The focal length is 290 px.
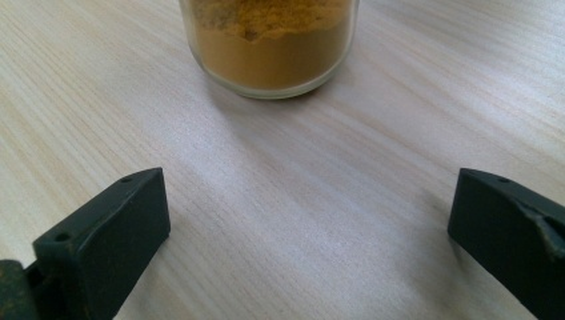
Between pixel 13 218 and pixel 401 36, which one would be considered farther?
pixel 401 36

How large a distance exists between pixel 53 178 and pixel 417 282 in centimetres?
16.7

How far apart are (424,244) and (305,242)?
0.049 m

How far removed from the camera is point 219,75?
14.8 centimetres

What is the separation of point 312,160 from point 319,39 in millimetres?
56

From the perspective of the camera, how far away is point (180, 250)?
0.390ft

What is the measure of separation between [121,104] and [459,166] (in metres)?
0.174

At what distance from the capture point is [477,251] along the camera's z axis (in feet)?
0.270

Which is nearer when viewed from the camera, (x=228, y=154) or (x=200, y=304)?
(x=200, y=304)

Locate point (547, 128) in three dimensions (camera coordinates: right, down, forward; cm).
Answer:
(13.3, -1.6, 14.4)

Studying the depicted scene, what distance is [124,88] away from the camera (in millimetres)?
161

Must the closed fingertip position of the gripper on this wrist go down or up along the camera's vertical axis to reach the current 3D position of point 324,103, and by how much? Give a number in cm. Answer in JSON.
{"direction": "up", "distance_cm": 3.6}

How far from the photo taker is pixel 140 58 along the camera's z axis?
17.2cm

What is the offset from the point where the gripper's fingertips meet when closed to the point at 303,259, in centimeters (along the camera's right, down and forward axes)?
(0.0, 3.4, 0.4)

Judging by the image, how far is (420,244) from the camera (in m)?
0.119

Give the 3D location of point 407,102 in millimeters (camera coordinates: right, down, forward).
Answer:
(66, -31, 153)

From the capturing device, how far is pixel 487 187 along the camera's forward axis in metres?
0.077

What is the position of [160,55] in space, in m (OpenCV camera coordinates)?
(-0.073, -0.063, 0.173)

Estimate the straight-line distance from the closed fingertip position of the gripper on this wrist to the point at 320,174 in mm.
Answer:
24

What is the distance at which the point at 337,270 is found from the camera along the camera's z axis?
4.52 inches

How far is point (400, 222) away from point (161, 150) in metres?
0.115

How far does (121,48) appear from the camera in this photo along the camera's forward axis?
0.576ft

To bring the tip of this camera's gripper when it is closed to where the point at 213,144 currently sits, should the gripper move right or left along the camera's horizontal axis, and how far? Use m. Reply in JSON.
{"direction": "left", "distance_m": 0.042}

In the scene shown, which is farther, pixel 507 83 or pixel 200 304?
pixel 507 83
